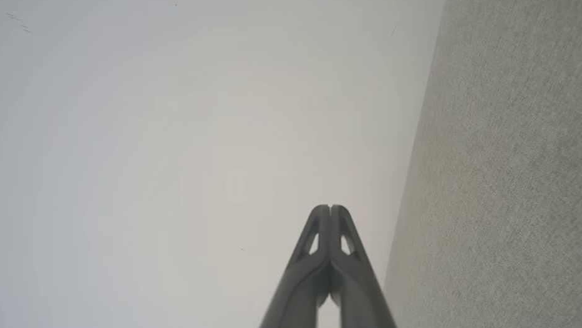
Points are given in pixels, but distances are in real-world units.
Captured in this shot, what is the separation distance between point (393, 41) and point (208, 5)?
0.29 m

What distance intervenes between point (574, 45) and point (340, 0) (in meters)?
0.38

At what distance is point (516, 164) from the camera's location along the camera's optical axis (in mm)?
171

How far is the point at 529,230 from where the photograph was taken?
161 mm

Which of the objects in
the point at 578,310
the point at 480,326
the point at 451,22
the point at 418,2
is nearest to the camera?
the point at 578,310

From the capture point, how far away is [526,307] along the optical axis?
16.4 centimetres

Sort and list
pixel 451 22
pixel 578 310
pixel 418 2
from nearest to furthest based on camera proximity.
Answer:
1. pixel 578 310
2. pixel 451 22
3. pixel 418 2

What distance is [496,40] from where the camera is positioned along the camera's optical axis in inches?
7.66

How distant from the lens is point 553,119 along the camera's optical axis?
142mm

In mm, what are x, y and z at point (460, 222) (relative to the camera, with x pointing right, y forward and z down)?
(141, 242, 49)

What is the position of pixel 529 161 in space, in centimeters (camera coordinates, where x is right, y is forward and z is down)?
(13.6, 16.0, -0.1)

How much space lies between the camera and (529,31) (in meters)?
0.16

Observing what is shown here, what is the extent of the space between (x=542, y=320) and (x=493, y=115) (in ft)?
0.42

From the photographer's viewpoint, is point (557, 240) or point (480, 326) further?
point (480, 326)

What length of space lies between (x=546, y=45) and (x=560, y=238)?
102 millimetres

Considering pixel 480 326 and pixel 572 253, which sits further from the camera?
pixel 480 326

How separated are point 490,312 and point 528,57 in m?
0.17

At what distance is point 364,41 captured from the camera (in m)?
0.47

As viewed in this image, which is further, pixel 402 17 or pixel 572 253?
pixel 402 17

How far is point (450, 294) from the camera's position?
0.26 meters

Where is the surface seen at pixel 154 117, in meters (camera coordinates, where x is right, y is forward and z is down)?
(-0.222, 0.529, -0.075)

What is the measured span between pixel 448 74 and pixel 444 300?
0.22 meters

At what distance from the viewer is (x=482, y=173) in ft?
0.69
